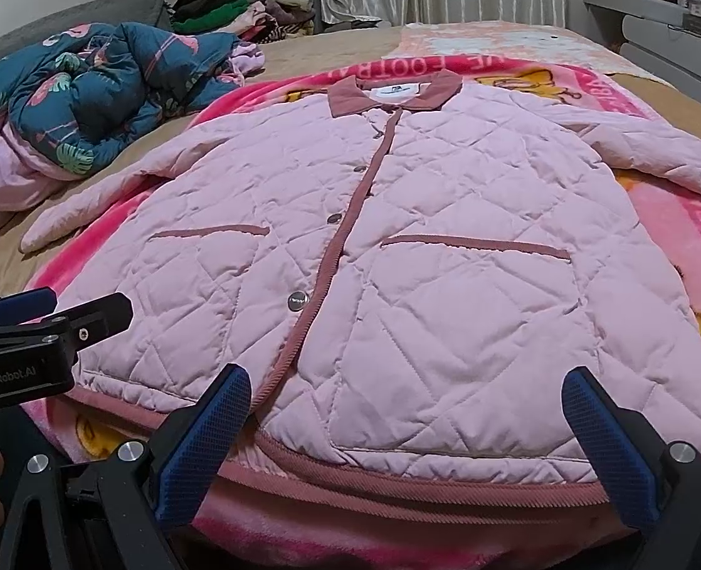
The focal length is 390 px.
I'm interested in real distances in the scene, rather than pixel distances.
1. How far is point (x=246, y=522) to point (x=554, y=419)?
20.6 centimetres
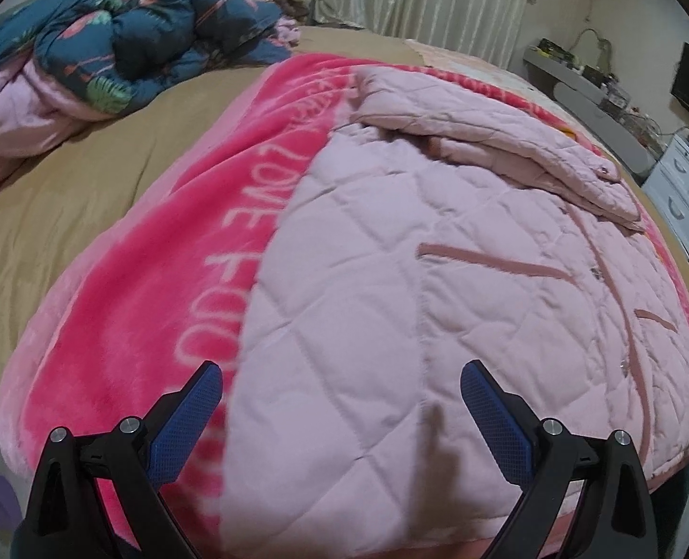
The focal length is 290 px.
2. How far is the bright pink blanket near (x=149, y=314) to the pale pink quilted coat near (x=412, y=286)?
16.7 centimetres
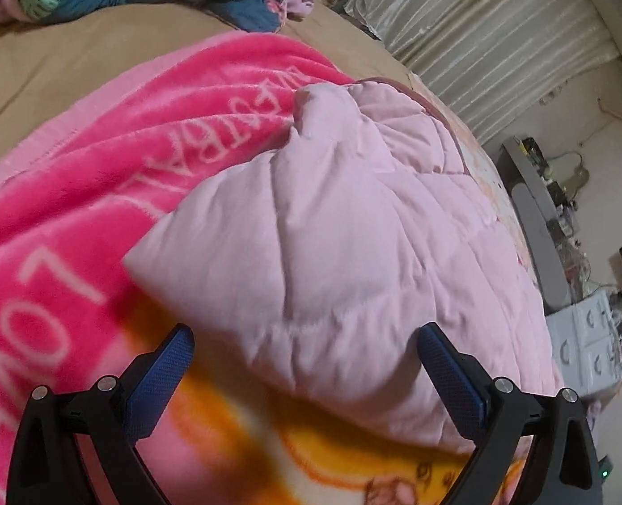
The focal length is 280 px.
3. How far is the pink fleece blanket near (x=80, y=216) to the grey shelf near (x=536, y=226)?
222.9 centimetres
